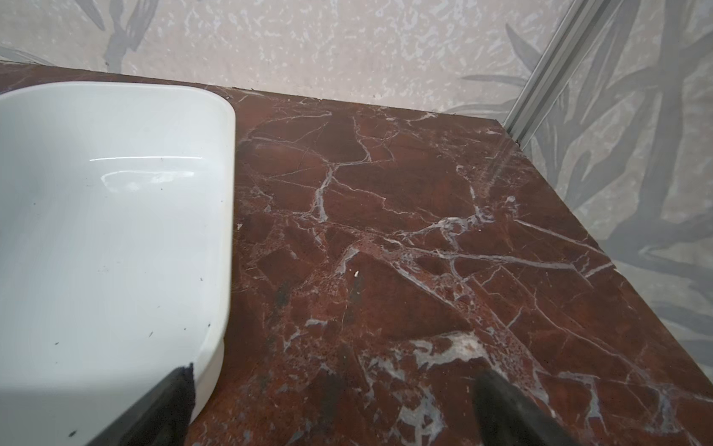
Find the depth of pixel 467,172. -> 0.345 meters
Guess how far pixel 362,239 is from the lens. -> 0.244 meters
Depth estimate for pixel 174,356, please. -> 0.154 meters
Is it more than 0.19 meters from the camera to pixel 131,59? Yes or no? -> yes
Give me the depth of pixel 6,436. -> 0.116 meters
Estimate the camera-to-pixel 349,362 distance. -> 0.177 meters
